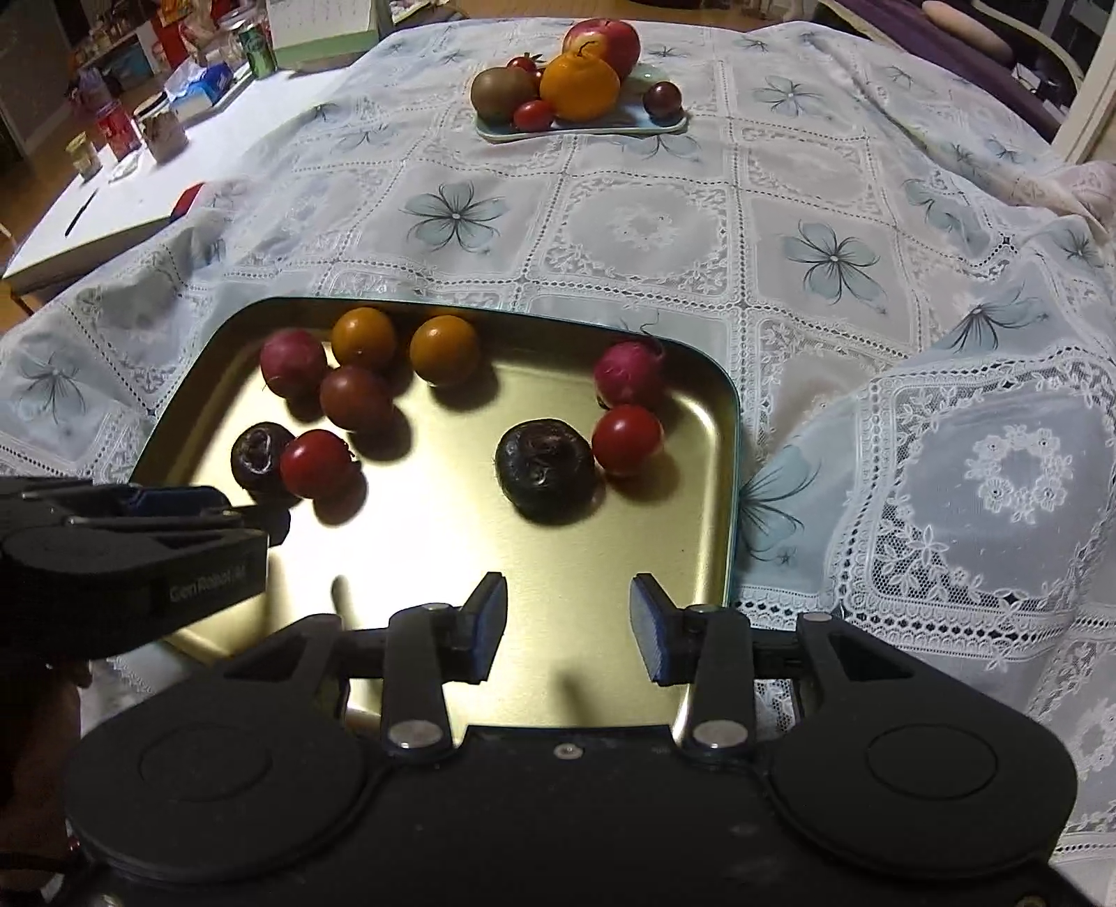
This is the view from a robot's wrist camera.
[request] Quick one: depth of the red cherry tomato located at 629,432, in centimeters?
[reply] approximately 23.1 centimeters
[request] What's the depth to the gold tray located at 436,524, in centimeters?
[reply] approximately 24.3 centimeters
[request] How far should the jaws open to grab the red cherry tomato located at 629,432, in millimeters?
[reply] approximately 33 millimeters
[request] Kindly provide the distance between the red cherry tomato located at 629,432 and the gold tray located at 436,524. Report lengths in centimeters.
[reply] approximately 10.1 centimeters
